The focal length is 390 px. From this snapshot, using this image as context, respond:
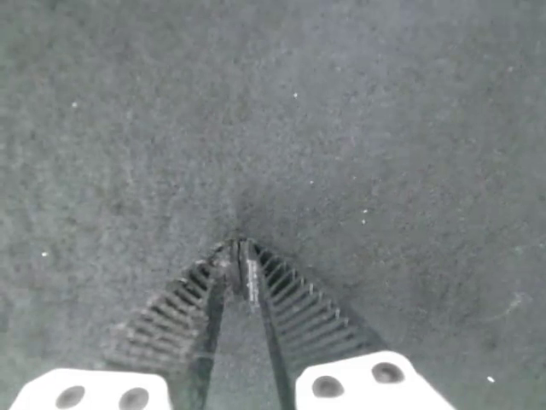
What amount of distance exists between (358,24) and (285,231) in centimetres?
6.3

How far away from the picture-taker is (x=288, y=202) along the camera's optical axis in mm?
118

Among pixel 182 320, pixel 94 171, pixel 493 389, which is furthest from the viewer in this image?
pixel 493 389

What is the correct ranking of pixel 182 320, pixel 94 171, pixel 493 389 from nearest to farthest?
pixel 182 320, pixel 94 171, pixel 493 389

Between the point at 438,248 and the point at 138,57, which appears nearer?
the point at 138,57

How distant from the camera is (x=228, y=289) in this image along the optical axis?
0.116 m

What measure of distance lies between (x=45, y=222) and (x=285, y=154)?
0.073 metres

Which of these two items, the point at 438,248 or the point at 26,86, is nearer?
the point at 26,86

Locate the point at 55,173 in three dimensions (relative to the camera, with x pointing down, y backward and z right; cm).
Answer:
(-0.7, -11.1, -6.0)

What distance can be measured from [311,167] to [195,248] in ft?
0.141

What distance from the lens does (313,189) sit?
4.63 inches

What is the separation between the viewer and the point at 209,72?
107mm

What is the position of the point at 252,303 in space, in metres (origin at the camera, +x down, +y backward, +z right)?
(0.032, -0.119, -0.005)

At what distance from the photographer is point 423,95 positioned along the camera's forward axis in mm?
113

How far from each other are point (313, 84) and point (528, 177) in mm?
74

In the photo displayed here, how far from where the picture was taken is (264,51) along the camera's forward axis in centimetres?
10.7

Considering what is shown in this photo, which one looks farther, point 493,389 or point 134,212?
point 493,389

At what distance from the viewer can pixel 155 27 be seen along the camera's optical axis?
103mm

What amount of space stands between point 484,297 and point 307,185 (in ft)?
0.238

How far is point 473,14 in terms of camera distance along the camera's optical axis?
108 millimetres

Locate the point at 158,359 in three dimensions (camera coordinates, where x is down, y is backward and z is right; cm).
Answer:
(3.3, -8.1, -2.3)

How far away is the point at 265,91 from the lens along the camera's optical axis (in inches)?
4.31

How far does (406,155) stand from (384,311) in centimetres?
5.2
